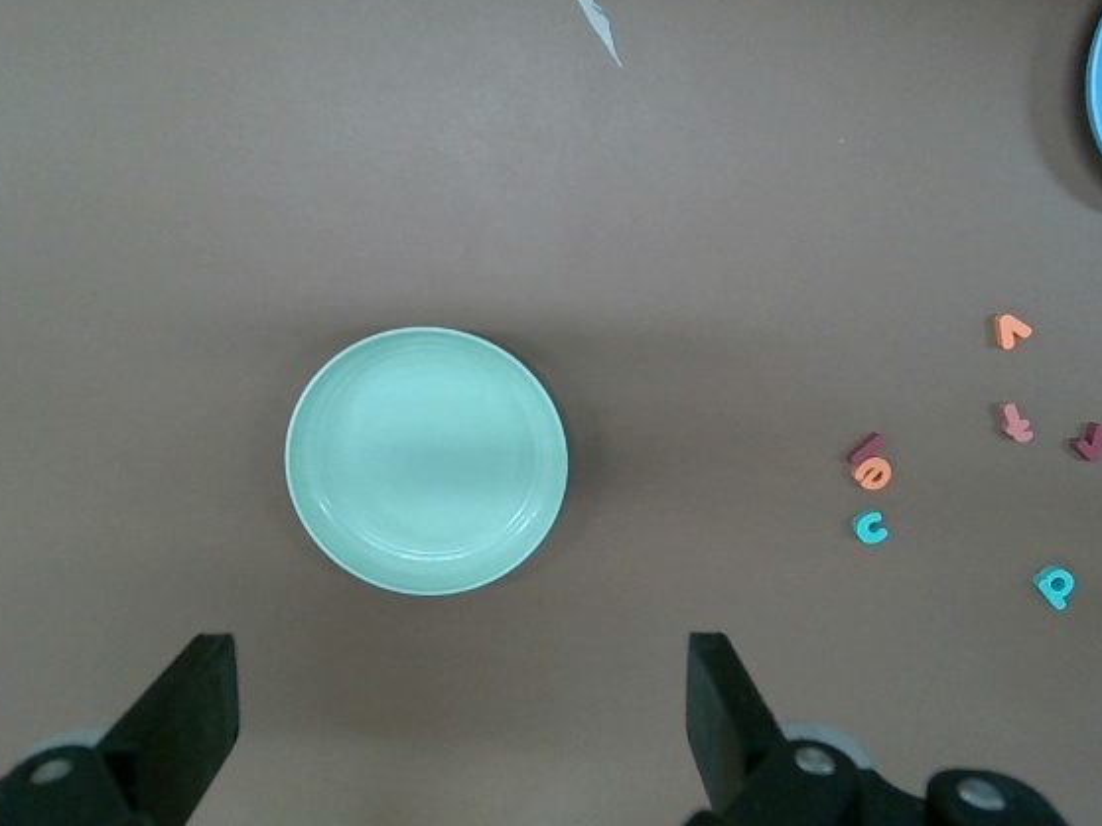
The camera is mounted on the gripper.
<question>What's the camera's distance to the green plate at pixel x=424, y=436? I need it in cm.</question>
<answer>55.1 cm.</answer>
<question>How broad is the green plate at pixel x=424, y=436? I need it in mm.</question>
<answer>197 mm.</answer>
